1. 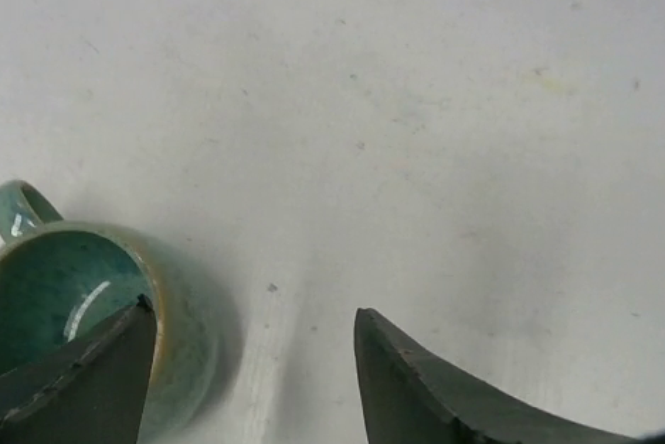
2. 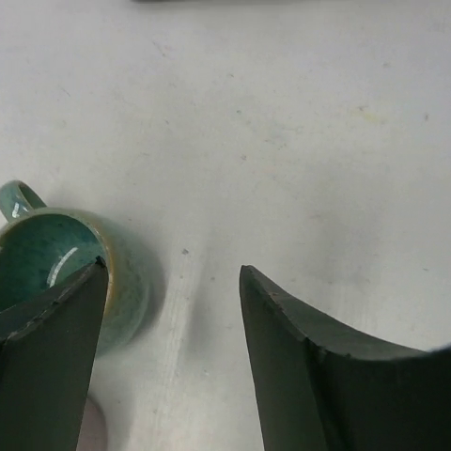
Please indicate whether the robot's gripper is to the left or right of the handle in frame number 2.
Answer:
right
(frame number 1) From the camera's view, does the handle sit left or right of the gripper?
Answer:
left
